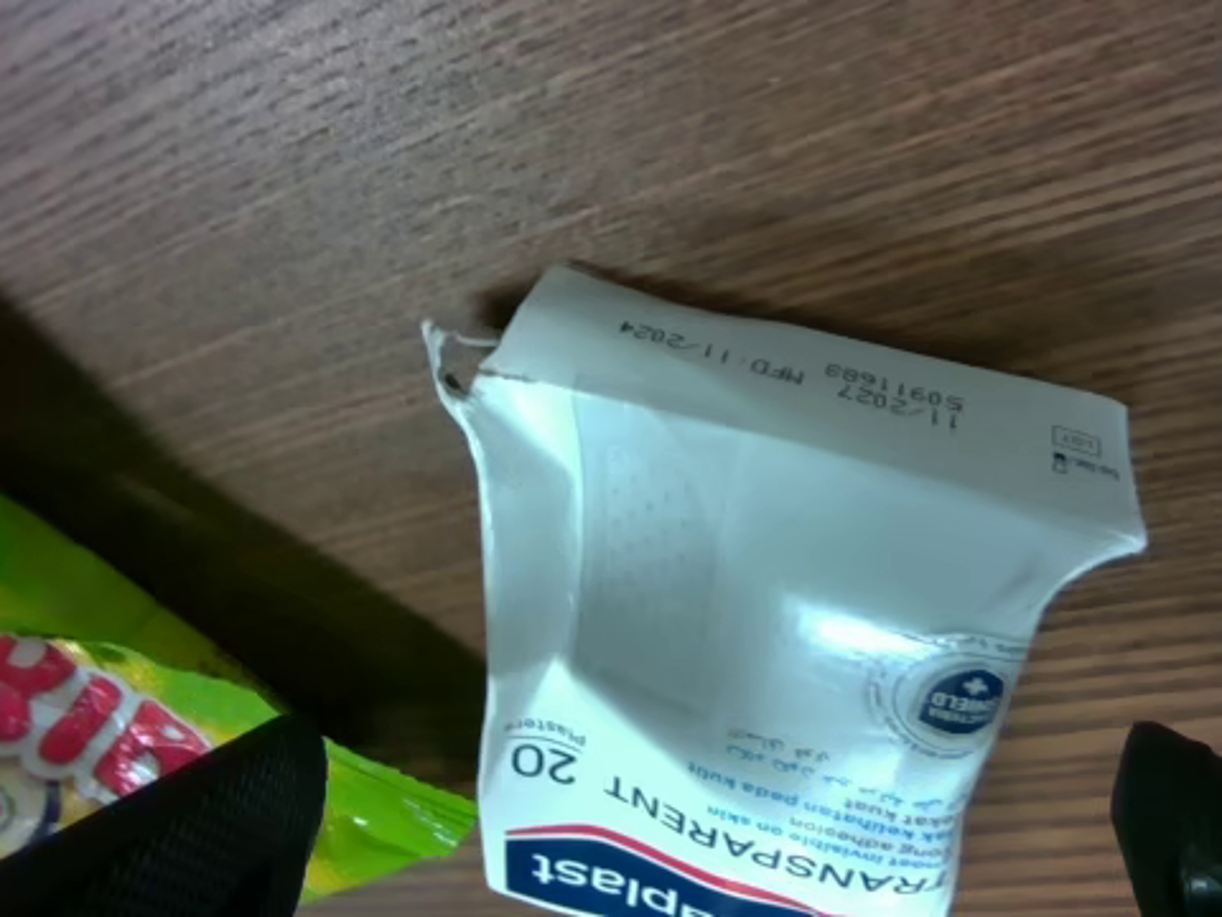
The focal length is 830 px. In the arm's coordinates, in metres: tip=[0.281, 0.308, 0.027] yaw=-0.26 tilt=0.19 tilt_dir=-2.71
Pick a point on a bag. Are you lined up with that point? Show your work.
Bag: pixel (803, 508)
Where the gripper would land: (733, 668)
Gap right in the image: about 0.008 m
Gap up in the image: about 0.025 m
Image right, in the arm's axes = (cos(yaw), sin(yaw)) = (cos(-0.26), sin(-0.26)) = (0.966, -0.257)
Image up, in the arm's axes = (-sin(yaw), cos(yaw)) = (0.257, 0.966)
Move = gap right * image right + gap up * image up = 0.008 * (0.966, -0.257) + 0.025 * (0.257, 0.966) = (0.014, 0.022) m
Goal = tip + move = (0.281, 0.308) + (0.014, 0.022) = (0.295, 0.330) m
Distance to move = sqrt(0.014^2 + 0.022^2) = 0.026 m
Lined up (within 0.02 m)? 0.026 >= 0.02, so no
